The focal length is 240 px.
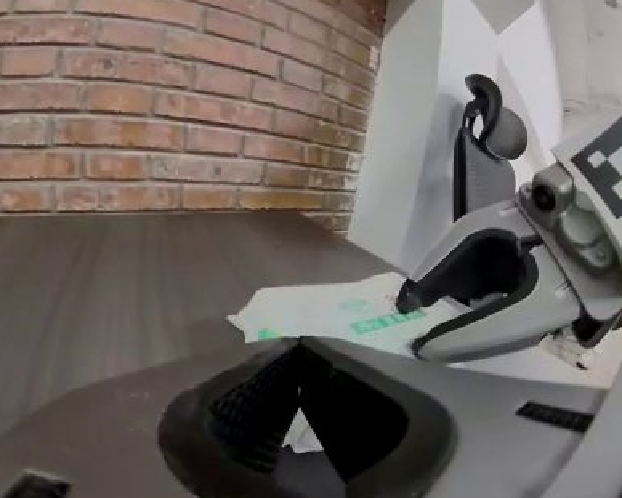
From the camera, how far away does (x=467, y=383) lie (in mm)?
58

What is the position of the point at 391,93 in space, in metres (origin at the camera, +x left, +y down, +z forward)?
(-0.226, -0.413, 0.553)

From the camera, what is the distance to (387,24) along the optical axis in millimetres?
510

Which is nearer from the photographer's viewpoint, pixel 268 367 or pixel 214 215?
pixel 268 367

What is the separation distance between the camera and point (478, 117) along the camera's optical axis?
1.774 feet

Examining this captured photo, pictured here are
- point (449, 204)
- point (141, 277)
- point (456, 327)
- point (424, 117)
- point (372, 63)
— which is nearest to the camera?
point (456, 327)

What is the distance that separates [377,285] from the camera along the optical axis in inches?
8.81

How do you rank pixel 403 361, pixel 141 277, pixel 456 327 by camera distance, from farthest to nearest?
pixel 141 277 → pixel 456 327 → pixel 403 361

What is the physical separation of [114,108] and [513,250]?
55.5 cm

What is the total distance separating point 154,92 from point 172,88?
3.3 cm

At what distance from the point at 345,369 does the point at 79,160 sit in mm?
503

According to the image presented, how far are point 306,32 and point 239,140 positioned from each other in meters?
0.306

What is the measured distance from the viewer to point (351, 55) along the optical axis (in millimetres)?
507

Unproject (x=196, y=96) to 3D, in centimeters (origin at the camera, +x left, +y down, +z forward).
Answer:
(21.6, -28.3, 36.9)

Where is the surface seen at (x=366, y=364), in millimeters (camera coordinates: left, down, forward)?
(-19, 40, 80)

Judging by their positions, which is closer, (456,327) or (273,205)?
(456,327)

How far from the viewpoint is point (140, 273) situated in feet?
0.779

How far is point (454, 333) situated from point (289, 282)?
0.643 feet

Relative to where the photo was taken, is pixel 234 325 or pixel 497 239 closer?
pixel 497 239

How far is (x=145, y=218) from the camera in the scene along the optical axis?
0.374 metres

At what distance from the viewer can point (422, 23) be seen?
16.98 inches

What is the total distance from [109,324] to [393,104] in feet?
2.335

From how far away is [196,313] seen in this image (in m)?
0.208
